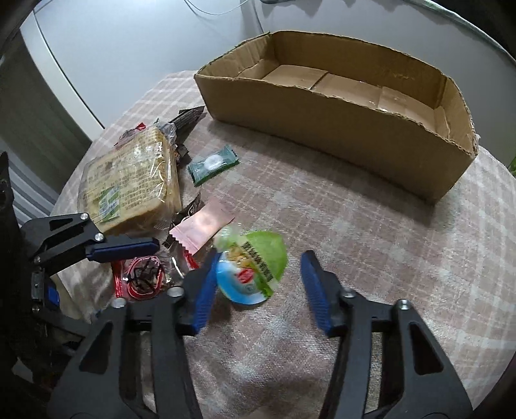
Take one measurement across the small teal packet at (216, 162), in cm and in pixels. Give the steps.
Actual size ≈ 4.5 cm
Endpoints: (191, 175), (235, 153)
Size in the image = √((235 - 191)² + (175 - 153)²) = 49 px
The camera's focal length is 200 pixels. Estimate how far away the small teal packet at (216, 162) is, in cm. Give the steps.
Distance = focal length · actual size / size in the image = 200 · 4.5 / 49 = 18.4 cm
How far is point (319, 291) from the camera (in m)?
0.081
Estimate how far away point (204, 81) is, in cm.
15.5
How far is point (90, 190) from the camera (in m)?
0.144
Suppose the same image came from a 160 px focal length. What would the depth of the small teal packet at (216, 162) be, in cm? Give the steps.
Distance = focal length · actual size / size in the image = 160 · 4.5 / 49 = 14.7 cm
